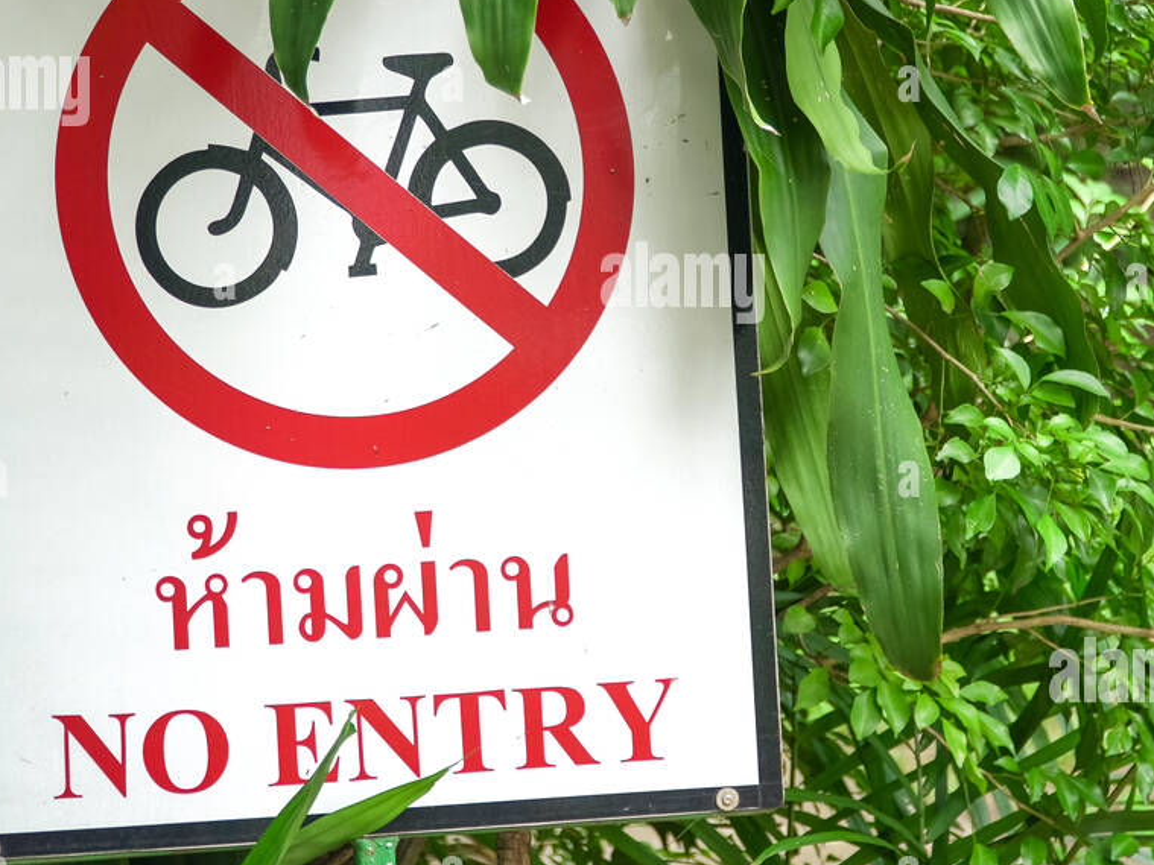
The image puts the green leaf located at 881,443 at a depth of 4.3 feet.
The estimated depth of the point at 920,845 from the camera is 5.2 feet.
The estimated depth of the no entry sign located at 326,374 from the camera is 4.2 feet.
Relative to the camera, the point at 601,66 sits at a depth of 4.3 feet.
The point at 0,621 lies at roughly 4.2 feet from the camera.
